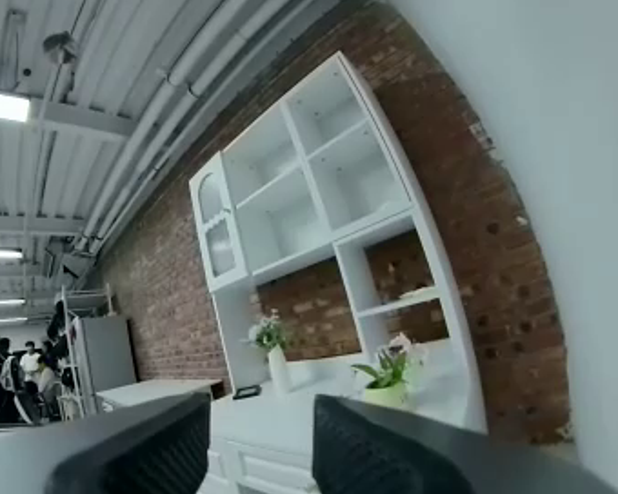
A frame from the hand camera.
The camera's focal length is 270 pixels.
The actual distance between the surface at 86,186 and the desk located at 268,460 is close to 3.12 m.
Looking at the surface at 77,187 and the desk located at 268,460, what sits nearer the lens is the desk located at 268,460.
The camera depth at the surface at 126,380 is 2.29 m.
The nearer to the camera, of the surface at 208,142 and the surface at 86,186, is the surface at 208,142.
The estimated depth of the surface at 449,237 from the camera is 0.99 m.
The estimated depth of the surface at 328,411 from the camera is 0.10 m.
The surface at 451,291 appears at a camera distance of 0.76 m.
